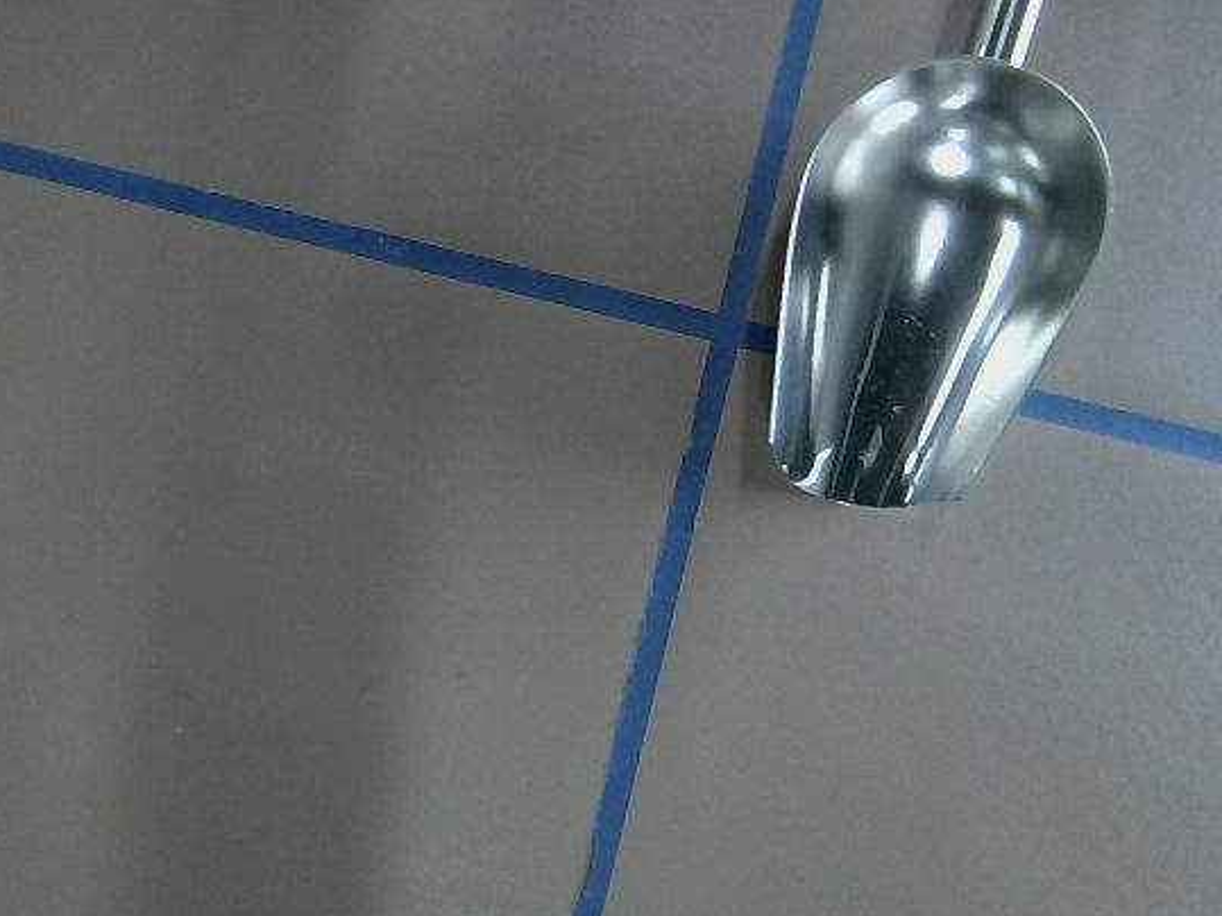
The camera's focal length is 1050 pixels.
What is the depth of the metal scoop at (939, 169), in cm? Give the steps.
Real size ~ 9.3 cm
Endpoints: (833, 121), (1101, 243)
Apparent size = sqrt((1101 - 833)**2 + (243 - 121)**2) = 294 px
Depth = focal length * real size / apparent size = 1050 * 9.3 / 294 = 33.2 cm
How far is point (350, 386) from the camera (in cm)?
36.4
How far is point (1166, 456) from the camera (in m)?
0.366
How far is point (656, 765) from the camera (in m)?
0.360
